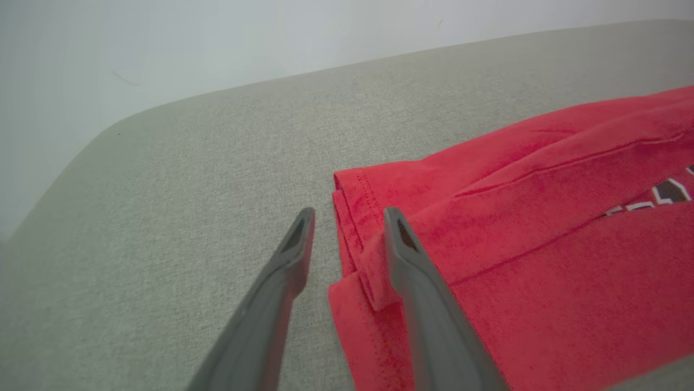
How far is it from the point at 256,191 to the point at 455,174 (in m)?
0.13

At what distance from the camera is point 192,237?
0.17 meters

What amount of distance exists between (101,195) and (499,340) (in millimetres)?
305

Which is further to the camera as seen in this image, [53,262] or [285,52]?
[285,52]

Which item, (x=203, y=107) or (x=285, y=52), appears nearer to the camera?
(x=203, y=107)

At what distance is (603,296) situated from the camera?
0.376ft

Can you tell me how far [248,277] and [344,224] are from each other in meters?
0.06

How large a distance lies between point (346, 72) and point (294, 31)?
0.606ft

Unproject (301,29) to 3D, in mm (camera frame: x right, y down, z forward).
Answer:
(-71, -265, 440)

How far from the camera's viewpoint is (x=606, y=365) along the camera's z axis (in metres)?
0.10

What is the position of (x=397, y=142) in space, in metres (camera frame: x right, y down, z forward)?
(0.041, -0.034, 0.204)

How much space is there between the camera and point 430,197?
5.90 inches

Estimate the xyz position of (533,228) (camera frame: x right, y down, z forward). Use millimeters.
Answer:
(93, 20, 127)

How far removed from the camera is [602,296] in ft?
0.38

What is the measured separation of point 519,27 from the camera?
526mm

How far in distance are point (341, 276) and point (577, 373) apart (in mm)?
107

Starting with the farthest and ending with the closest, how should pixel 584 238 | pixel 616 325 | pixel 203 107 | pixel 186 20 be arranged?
pixel 186 20
pixel 203 107
pixel 584 238
pixel 616 325

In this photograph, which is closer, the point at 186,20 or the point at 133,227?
the point at 133,227

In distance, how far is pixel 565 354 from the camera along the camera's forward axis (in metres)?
0.10

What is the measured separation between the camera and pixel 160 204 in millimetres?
199

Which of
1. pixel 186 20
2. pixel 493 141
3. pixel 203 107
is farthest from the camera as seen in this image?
pixel 186 20

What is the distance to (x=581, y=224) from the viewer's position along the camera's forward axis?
132 mm

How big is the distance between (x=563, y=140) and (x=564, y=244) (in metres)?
0.06
